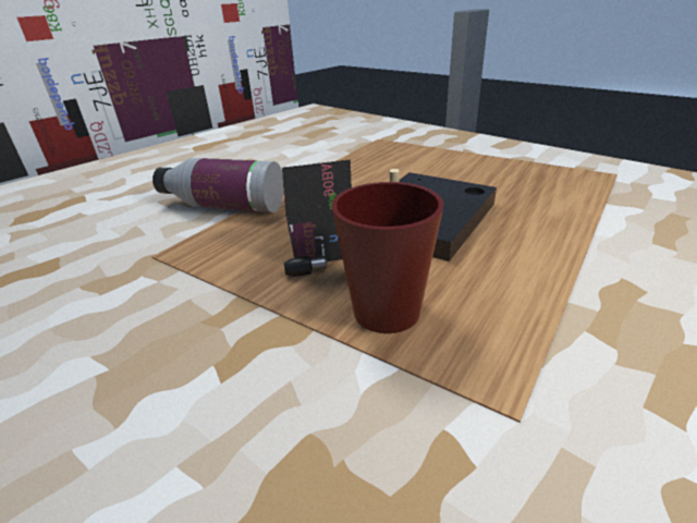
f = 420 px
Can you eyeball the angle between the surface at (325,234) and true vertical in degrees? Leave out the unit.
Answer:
0
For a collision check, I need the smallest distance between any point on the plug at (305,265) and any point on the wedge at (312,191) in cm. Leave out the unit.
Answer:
0.5
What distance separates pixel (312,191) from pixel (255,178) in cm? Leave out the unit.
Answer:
11.8
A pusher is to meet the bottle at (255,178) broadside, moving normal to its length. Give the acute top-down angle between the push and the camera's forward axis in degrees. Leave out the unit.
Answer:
15
